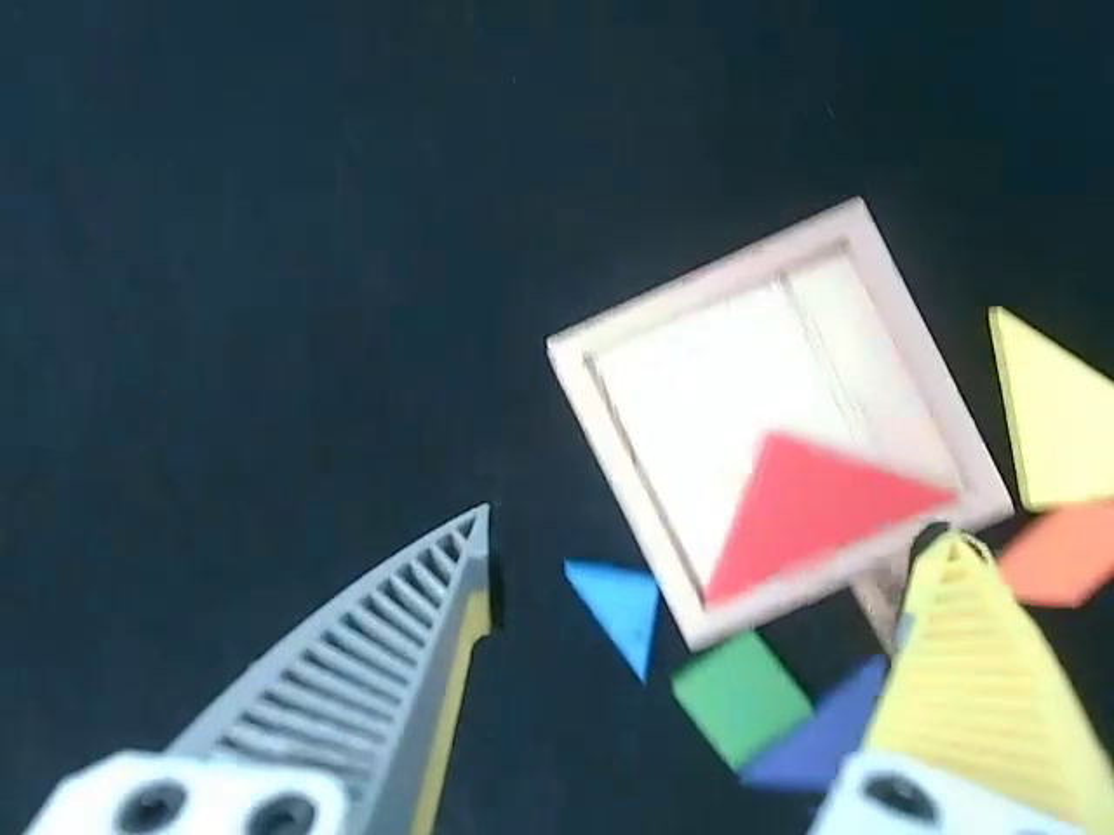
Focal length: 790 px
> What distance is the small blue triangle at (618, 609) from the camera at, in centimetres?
28.1 cm
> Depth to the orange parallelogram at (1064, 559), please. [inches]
10.8 in
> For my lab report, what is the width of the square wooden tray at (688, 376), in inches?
4.8 in
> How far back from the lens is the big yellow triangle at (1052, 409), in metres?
0.275 m
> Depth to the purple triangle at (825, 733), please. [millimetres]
276 mm
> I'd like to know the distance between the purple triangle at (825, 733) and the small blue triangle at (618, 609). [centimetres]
8.2 cm
